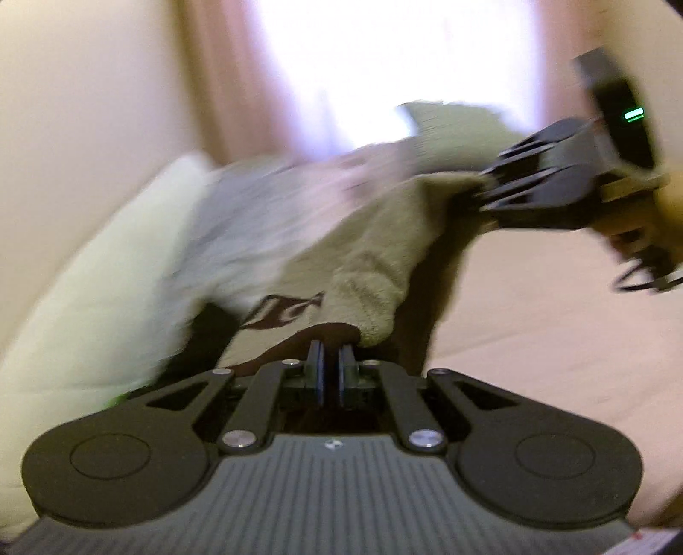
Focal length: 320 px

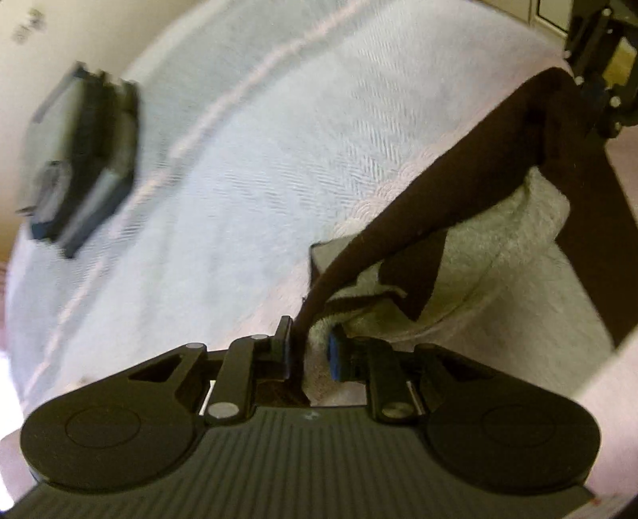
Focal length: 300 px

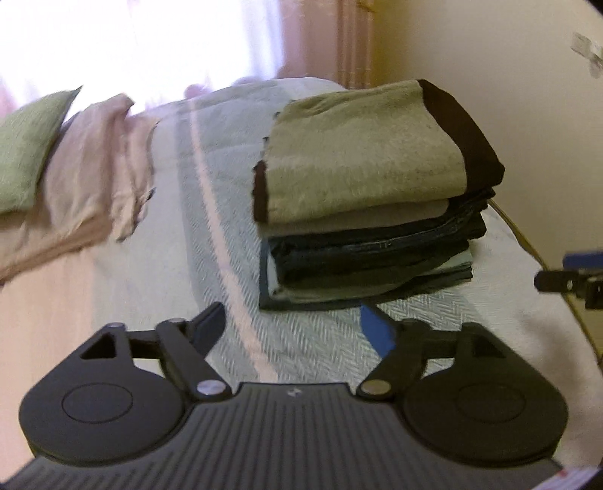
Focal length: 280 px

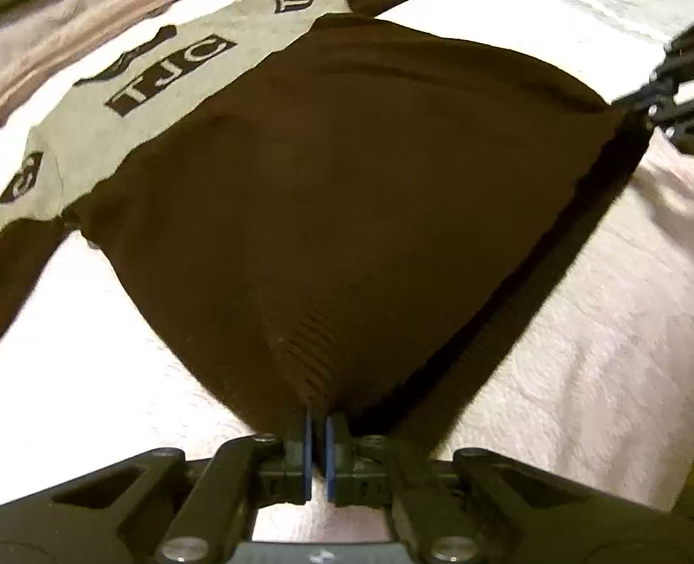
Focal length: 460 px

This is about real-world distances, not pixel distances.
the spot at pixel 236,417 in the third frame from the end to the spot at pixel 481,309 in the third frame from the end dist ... 0.139 metres
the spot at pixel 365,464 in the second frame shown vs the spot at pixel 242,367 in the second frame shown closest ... the spot at pixel 365,464 in the second frame shown
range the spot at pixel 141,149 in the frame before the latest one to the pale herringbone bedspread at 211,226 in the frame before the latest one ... 0.355 metres
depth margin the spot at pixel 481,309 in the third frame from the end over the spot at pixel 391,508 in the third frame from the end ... 0.108 metres
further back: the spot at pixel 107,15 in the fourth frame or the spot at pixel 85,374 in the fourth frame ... the spot at pixel 107,15 in the fourth frame
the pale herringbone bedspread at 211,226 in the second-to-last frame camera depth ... 0.537 metres
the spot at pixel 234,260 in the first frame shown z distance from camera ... 0.825 metres
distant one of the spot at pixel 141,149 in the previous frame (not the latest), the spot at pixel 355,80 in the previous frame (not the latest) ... the spot at pixel 355,80 in the previous frame (not the latest)
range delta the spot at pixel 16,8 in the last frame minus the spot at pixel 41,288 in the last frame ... 0.165 metres
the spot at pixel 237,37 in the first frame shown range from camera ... 1.253 metres
